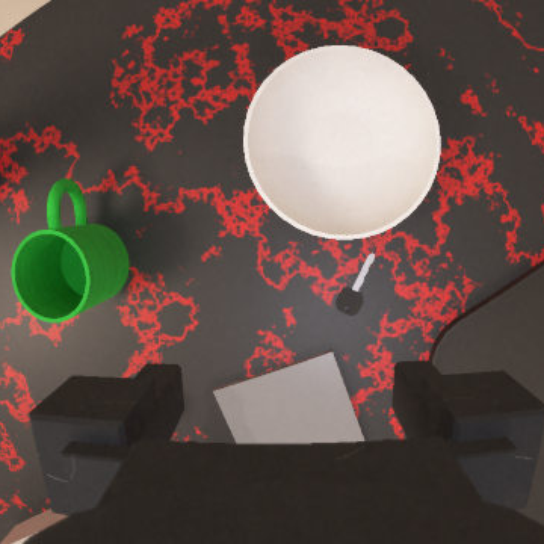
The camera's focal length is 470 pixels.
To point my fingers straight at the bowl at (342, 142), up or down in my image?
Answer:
Up
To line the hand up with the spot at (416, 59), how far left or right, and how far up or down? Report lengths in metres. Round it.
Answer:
Right 0.10 m / up 0.17 m
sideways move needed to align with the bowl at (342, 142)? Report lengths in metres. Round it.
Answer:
Right 0.04 m
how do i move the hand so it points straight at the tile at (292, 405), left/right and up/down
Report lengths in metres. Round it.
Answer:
Right 0.01 m / down 0.11 m
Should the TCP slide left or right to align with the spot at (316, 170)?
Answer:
Right
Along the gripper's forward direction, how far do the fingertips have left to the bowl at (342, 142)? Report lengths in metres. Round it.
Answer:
0.23 m
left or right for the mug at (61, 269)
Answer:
Left
